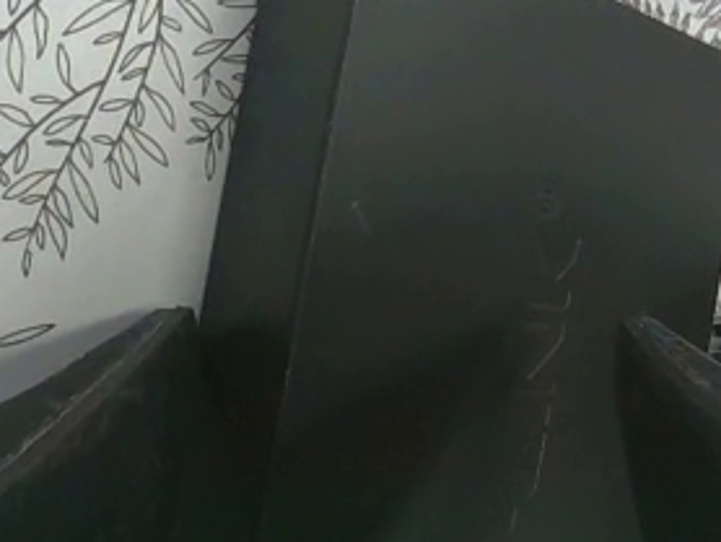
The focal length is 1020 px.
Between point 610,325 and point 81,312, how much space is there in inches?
3.45

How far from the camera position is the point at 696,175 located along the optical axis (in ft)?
0.606

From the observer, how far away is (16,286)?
5.49 inches

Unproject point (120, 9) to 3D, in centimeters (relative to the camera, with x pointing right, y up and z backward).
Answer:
(-3.4, 3.7, -14.3)

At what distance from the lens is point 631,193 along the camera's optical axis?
17.4 centimetres

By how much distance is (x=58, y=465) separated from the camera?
9.7 centimetres

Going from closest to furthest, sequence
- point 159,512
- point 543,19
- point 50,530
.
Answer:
1. point 50,530
2. point 159,512
3. point 543,19

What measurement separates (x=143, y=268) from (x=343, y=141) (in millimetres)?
36

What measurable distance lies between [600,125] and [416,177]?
4.0 centimetres

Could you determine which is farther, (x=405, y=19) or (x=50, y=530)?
(x=405, y=19)

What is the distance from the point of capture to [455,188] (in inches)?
5.88

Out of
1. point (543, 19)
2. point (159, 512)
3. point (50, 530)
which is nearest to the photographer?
point (50, 530)

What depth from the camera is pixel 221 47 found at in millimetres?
153

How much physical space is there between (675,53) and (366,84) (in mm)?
69

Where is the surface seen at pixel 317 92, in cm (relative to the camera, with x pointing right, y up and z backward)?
(-0.6, 2.4, -13.8)

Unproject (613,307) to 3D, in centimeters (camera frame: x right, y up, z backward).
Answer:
(4.4, -0.6, -17.5)

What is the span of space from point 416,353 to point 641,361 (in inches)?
1.32

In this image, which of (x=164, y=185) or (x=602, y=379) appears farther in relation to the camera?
(x=602, y=379)

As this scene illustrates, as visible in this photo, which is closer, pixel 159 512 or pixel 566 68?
pixel 159 512

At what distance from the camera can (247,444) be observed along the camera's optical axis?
0.141 m

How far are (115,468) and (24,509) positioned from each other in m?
0.025

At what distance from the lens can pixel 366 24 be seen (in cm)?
13.7

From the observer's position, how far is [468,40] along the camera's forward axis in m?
0.147
